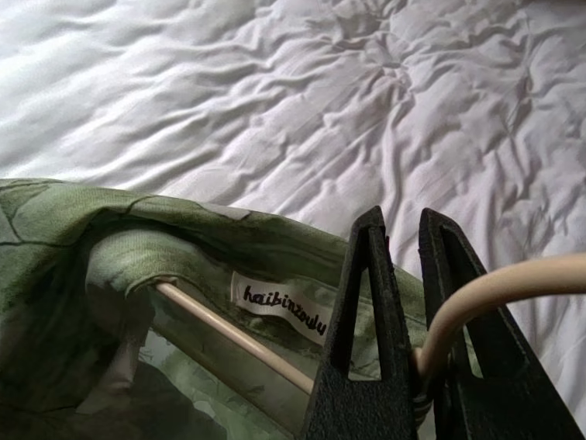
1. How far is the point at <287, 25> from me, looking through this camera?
The point at <287, 25> has a depth from the camera of 27.9 in.
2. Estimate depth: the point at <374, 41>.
Looking through the camera, the point at <374, 41> is about 27.9 in away.
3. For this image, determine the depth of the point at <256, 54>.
As far as I can tell, the point at <256, 54> is 27.0 in from the camera.
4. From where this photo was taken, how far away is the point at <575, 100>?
The camera sees the point at <575, 100> at a depth of 26.6 in.
